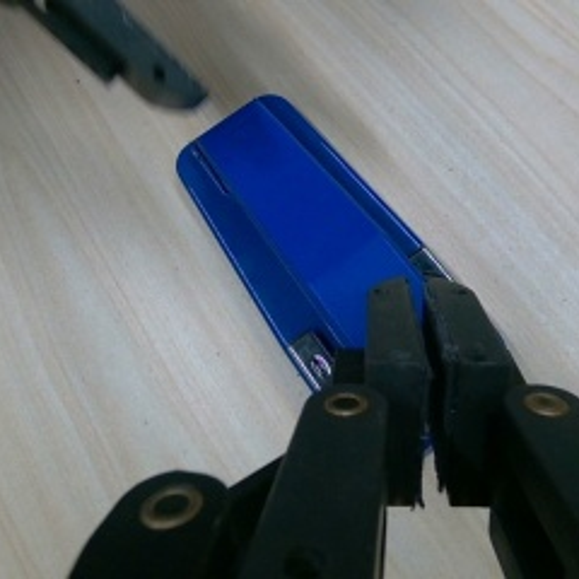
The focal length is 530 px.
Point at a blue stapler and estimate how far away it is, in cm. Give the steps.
Position in the image: (317, 242)
Edge pixels: (242, 277), (363, 181)
Size in pixels = sqrt((363 - 242)^2 + (277 - 181)^2) = 154 px
True size: about 5.2 cm
Depth = focal length * true size / size in pixels = 530 * 5.2 / 154 = 17.9 cm
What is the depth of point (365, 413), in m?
0.071
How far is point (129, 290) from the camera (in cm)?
18.4
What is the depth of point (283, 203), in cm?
17.0
